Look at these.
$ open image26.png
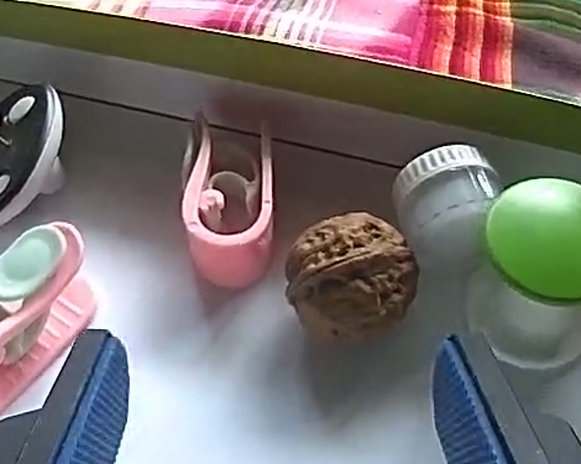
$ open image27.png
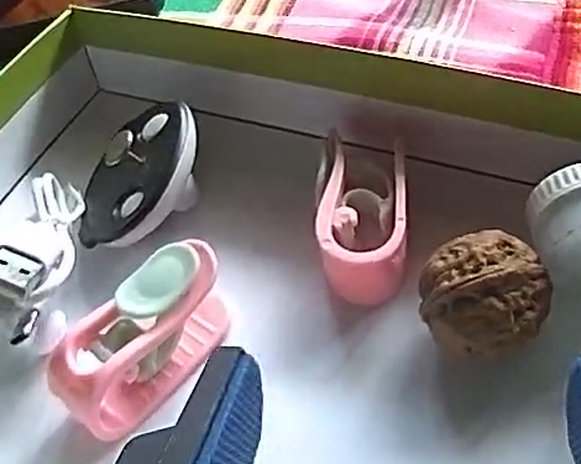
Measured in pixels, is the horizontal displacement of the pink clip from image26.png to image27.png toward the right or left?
right
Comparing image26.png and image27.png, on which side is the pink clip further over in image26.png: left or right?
left
